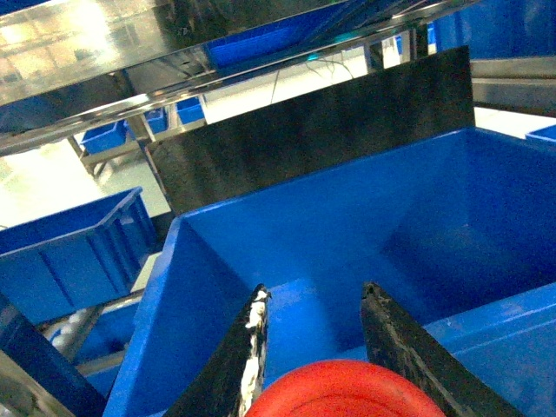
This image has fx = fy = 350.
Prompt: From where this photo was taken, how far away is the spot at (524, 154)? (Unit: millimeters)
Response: approximately 425 mm

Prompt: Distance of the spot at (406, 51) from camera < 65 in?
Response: yep

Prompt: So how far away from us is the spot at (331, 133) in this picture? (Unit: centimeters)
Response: approximately 50.9 cm

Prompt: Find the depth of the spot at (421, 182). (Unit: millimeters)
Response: approximately 537 mm

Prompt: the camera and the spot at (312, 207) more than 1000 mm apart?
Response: nope

